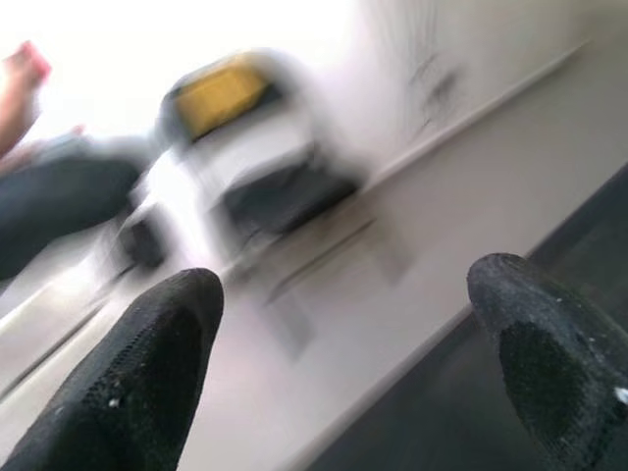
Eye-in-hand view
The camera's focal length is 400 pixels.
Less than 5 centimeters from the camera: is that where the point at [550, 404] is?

No.

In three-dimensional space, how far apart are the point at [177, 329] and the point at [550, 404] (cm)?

7

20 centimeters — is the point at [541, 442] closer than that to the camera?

Yes.

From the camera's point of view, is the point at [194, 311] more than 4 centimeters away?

Yes.

